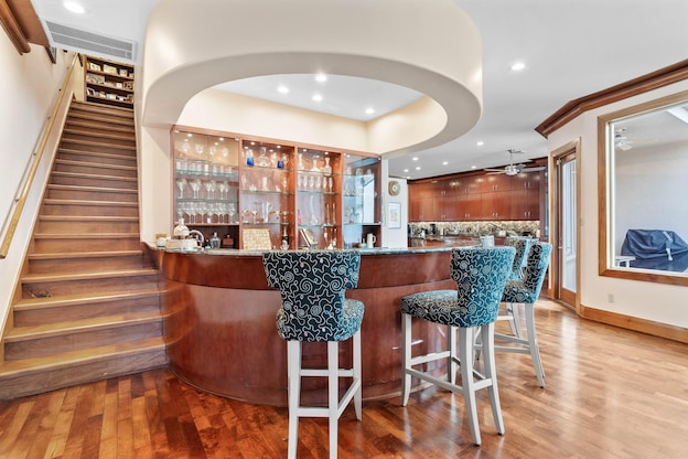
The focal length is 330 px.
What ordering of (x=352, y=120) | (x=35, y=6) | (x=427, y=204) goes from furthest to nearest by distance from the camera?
(x=427, y=204) → (x=352, y=120) → (x=35, y=6)

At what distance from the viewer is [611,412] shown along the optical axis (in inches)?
82.8

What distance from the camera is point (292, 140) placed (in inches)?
174

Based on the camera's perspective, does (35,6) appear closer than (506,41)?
Yes

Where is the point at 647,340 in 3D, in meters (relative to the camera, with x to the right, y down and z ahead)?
(3.21, 1.17, 3.46)

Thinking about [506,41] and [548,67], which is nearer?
[506,41]

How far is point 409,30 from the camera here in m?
2.12

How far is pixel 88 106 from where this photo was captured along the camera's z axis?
18.5 feet

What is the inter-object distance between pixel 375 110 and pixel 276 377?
3.60 meters

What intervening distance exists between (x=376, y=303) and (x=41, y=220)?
377 cm

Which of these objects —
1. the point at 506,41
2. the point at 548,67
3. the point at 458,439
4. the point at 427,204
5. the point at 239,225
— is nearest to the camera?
the point at 458,439

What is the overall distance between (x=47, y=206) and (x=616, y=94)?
266 inches

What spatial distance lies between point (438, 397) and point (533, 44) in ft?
9.78

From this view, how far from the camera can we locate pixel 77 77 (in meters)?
7.17

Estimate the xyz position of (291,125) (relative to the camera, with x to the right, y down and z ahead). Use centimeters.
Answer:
(-71, -141, 441)

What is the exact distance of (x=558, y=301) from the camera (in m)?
5.26

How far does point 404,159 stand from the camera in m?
7.55

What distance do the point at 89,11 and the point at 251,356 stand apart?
104 inches

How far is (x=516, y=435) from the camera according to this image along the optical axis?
1.88m

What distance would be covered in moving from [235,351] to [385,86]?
3077 millimetres

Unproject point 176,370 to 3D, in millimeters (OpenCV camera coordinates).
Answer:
(-1360, 1144, 2672)

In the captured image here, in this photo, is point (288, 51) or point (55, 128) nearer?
point (288, 51)

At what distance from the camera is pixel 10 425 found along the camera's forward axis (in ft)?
6.47
